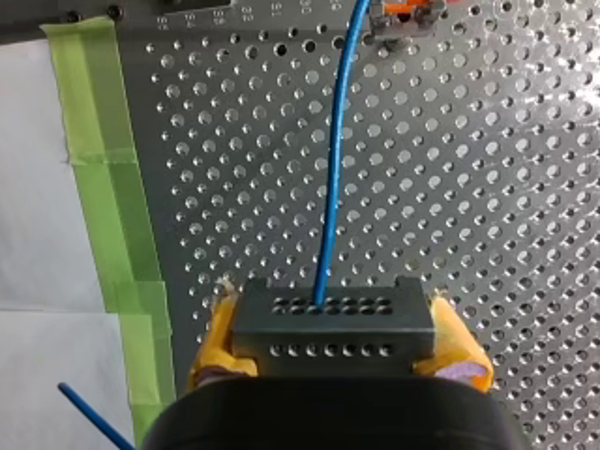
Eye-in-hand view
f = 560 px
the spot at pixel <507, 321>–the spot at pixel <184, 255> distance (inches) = 9.9
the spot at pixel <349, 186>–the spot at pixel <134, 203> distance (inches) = 6.4
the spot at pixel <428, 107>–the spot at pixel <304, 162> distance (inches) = 3.7
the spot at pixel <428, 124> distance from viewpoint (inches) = 15.5
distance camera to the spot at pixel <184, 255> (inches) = 17.2
